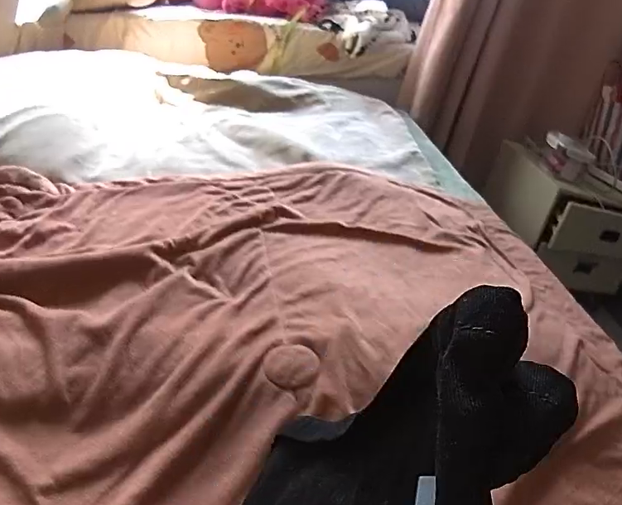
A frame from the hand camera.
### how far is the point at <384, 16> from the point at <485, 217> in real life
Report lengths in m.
0.86

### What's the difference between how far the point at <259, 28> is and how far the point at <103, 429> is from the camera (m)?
0.97

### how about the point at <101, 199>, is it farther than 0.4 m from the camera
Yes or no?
Yes

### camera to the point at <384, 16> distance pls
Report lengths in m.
1.41

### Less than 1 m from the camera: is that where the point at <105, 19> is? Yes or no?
No

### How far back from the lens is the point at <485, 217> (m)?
0.87

